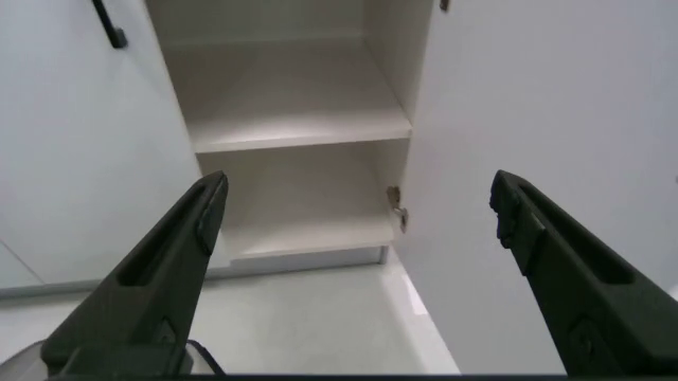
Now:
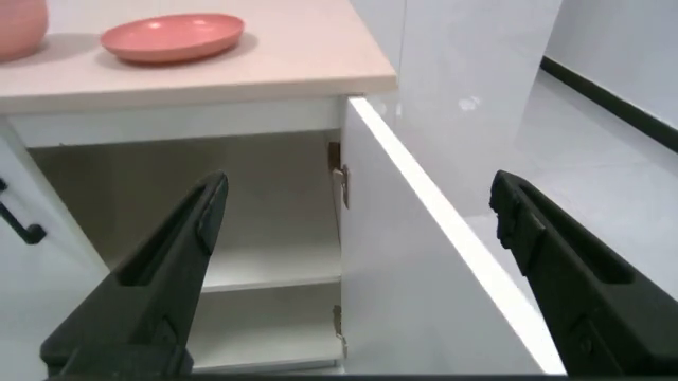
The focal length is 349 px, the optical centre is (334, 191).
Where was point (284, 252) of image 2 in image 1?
[347, 113]
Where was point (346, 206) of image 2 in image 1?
[443, 12]
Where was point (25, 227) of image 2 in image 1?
[113, 25]
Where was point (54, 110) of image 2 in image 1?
out of view
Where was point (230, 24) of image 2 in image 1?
out of view
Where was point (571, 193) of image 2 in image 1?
hidden
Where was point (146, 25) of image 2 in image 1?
out of view
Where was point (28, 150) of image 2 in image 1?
out of view
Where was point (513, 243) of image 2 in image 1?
on the gripper
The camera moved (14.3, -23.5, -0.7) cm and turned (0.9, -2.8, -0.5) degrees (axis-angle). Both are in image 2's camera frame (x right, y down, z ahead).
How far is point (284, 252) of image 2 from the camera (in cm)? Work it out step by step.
Match in image 1: (347, 113)
Lens distortion: small
Corrected for the turn = (347, 113) rotated by (-0.9, 2.8, 0.5) degrees = (365, 119)
Disparity in y = 119 - 252 = -133 px
Pixels from centre = 119 - 191 = -72 px
Depth = (focal length * move down - pixels from centre * move ahead) / disparity = (349 * (-23.5) - (-72) * (-0.7)) / (-133) = (-8201.5 - 50.4) / (-133) = -8251.9 / (-133) = 62.0 cm
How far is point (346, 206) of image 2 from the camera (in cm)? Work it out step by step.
Match in image 1: (443, 12)
Lens distortion: small
Corrected for the turn = (443, 12) rotated by (-0.9, 2.8, 0.5) degrees = (463, 17)
Disparity in y = 17 - 206 = -189 px
Pixels from centre = 17 - 191 = -174 px
Depth = (focal length * move down - pixels from centre * move ahead) / disparity = (349 * (-23.5) - (-174) * (-0.7)) / (-189) = (-8201.5 - 121.8) / (-189) = -8323.3 / (-189) = 44.0 cm
